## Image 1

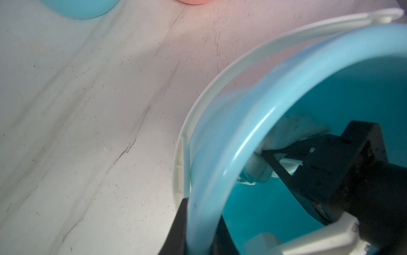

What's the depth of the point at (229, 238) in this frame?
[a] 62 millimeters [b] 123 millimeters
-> a
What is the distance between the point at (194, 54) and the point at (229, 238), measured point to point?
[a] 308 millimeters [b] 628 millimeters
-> a
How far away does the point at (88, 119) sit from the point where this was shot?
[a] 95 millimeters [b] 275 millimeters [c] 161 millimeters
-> b
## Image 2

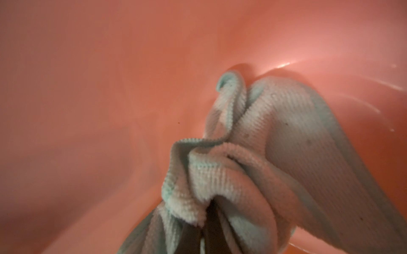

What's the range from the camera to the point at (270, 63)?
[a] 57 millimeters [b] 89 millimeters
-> b
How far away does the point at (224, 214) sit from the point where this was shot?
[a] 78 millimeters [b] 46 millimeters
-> a
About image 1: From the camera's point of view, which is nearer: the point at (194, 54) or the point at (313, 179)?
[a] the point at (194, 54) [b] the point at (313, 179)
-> b
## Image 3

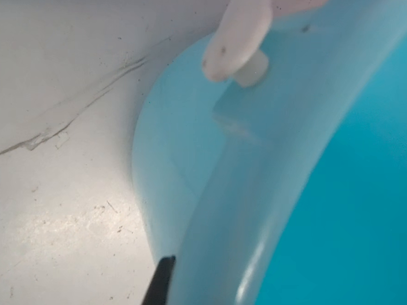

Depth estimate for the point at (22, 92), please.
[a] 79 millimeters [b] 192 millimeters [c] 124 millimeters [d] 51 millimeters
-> b
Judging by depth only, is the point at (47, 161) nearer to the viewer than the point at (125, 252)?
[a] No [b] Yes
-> b
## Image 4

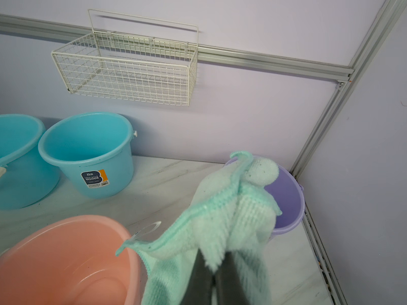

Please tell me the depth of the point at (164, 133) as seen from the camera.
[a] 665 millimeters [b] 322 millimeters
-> a
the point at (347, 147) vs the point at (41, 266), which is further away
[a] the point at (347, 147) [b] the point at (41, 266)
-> a
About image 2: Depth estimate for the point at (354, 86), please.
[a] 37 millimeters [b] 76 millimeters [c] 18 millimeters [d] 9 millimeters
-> b
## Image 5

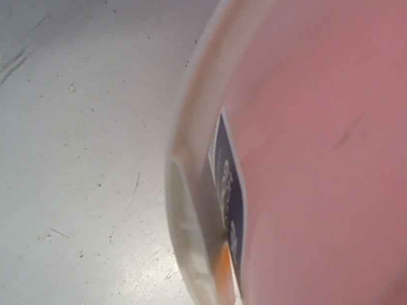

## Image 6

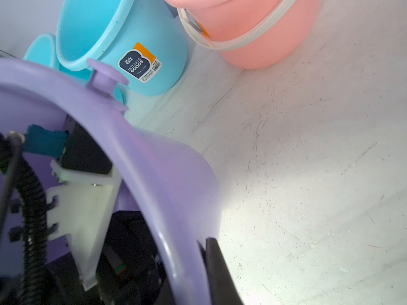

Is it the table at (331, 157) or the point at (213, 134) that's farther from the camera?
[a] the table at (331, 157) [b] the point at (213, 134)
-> b
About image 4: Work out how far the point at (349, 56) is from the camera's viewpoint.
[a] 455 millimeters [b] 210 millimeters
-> a
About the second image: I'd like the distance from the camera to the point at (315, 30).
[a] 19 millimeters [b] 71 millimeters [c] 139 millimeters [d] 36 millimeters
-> b
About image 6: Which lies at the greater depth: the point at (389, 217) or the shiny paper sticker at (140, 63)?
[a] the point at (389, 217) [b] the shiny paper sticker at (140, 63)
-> b
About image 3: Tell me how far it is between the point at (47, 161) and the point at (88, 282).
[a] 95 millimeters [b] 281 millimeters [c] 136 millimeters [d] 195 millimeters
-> a
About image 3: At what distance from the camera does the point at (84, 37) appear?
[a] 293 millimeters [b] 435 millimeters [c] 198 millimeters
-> c
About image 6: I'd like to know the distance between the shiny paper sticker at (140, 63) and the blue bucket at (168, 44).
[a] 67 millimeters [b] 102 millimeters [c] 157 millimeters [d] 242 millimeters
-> a
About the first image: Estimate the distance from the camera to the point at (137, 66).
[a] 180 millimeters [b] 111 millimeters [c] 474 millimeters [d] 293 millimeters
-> d
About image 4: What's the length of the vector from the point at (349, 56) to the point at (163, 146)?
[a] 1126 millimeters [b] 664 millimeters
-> b
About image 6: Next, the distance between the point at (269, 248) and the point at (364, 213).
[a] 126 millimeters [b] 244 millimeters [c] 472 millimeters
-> a
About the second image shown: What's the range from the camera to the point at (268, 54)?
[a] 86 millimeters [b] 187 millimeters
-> a
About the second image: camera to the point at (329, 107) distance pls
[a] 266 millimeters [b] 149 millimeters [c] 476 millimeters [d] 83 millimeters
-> d
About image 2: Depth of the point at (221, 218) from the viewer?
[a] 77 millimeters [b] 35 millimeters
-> a
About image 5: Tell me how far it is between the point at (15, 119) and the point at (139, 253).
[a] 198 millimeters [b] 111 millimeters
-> b
